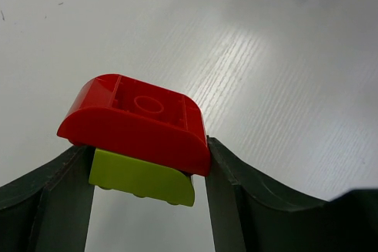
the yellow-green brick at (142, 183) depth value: 0.13m
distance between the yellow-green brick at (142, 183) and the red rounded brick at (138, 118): 0.03m
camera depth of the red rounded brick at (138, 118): 0.12m
